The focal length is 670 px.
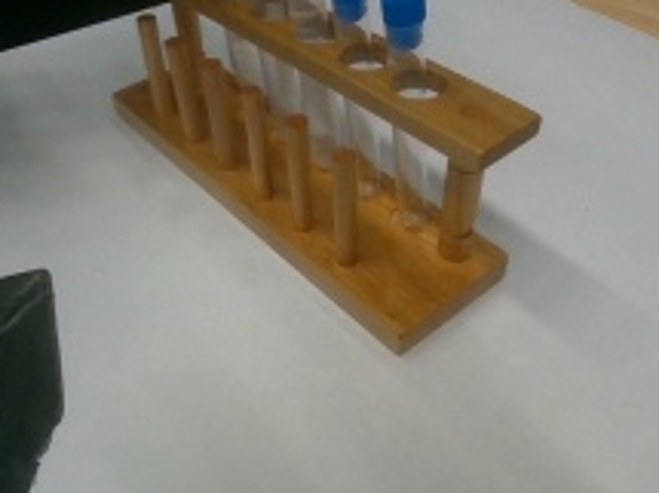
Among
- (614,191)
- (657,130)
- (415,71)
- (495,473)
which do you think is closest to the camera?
(495,473)

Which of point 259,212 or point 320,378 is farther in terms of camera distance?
point 259,212

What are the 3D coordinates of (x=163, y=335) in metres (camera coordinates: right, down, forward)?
(-0.071, 0.038, 0.282)

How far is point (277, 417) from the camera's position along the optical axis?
25.2 cm

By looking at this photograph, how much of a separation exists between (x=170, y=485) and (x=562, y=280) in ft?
0.617

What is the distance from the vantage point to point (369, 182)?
32.4cm

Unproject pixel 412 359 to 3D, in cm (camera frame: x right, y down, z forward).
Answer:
(3.3, 4.6, 27.0)

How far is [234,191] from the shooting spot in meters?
0.327

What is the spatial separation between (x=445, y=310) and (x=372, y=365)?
38 millimetres

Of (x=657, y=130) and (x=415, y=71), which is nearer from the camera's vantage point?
(x=415, y=71)

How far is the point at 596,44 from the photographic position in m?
0.452

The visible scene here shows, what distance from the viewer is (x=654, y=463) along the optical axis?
0.777 ft

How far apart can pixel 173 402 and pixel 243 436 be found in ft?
0.106

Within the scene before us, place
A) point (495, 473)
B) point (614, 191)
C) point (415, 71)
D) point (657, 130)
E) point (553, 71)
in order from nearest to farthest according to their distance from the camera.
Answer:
point (495, 473)
point (415, 71)
point (614, 191)
point (657, 130)
point (553, 71)

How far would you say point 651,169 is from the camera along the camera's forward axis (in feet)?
1.168

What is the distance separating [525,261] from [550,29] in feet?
0.771

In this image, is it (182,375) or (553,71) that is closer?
(182,375)

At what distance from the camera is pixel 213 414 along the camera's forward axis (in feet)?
0.831

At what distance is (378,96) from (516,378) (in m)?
0.122

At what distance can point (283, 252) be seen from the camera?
0.310 metres

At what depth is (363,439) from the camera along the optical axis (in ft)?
0.804

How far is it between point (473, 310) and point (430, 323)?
0.086ft

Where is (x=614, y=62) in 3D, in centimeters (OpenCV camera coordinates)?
(18.3, -11.8, 43.5)
